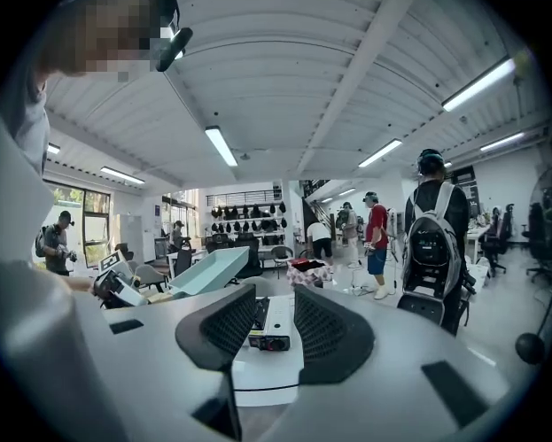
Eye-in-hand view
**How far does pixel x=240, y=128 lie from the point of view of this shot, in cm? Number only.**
200.8

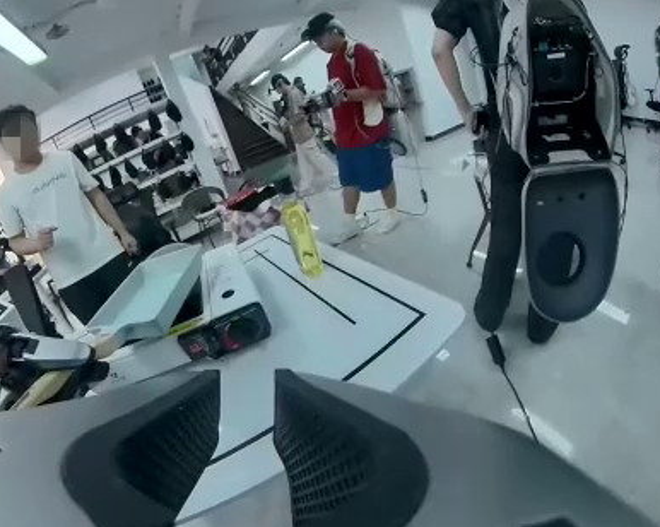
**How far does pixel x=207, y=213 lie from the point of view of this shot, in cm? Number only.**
284.4

